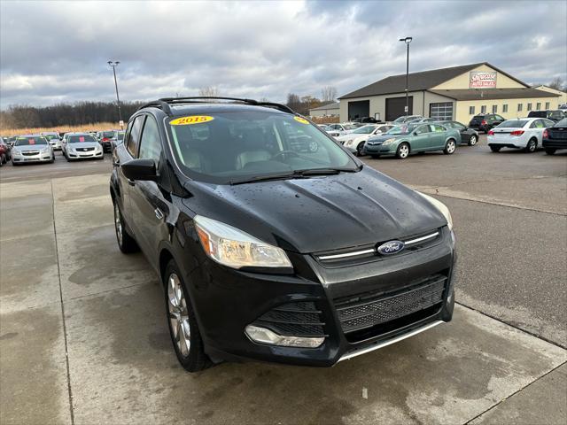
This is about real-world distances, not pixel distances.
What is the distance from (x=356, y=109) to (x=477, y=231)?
59383 millimetres

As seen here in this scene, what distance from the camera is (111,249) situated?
19.4 feet

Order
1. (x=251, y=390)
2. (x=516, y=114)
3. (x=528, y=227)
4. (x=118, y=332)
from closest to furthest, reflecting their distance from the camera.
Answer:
1. (x=251, y=390)
2. (x=118, y=332)
3. (x=528, y=227)
4. (x=516, y=114)

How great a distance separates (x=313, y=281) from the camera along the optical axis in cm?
224

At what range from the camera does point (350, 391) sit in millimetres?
2730

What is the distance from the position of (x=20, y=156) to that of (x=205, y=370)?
23.6 metres

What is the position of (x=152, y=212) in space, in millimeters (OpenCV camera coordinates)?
(-1038, -4, 3385)

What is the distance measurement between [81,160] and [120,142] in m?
21.0

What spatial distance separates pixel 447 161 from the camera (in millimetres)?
17109

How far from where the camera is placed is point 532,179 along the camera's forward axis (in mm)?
11375

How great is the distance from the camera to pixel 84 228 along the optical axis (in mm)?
7148

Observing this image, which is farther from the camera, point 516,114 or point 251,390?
point 516,114

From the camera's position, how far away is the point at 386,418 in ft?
8.16

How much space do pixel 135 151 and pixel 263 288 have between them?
2.80 m

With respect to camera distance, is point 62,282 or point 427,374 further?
point 62,282

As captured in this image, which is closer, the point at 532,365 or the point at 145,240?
the point at 532,365

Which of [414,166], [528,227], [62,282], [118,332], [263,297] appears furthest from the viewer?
[414,166]

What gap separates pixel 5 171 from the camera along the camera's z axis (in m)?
20.0

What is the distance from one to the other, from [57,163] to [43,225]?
18.1 m

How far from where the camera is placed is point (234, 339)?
238 centimetres

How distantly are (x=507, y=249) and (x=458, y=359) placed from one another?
2.82m

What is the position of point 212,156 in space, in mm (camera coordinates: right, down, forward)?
(-560, -442, 3346)

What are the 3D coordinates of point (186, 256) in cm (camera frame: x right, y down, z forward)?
(-59, 27, 261)
